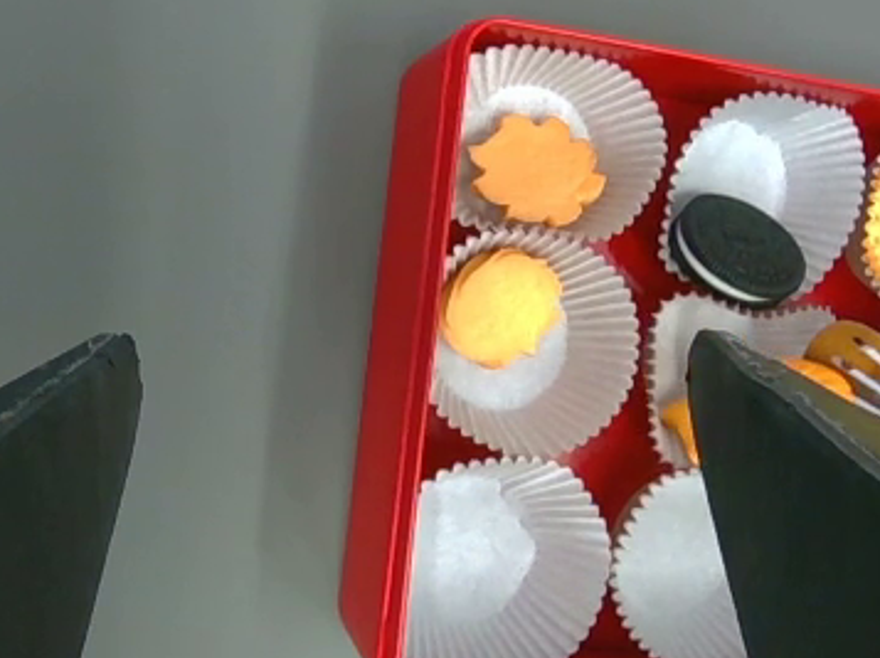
(1) Is the orange cookie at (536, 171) narrow enough to fit between fingers that open to 0.02 m?
[A] No
[B] Yes
Solution: [A]
(2) Imagine sliding the white paper cup at (509, 533) to where the orange cookie at (536, 171) is: how far left/right, up/down and forward/back does it go, by the camera's axes?
[A] 0.008 m right, then 0.121 m down, then 0.005 m back
[B] 0.008 m right, then 0.121 m up, then 0.005 m back
Solution: [B]
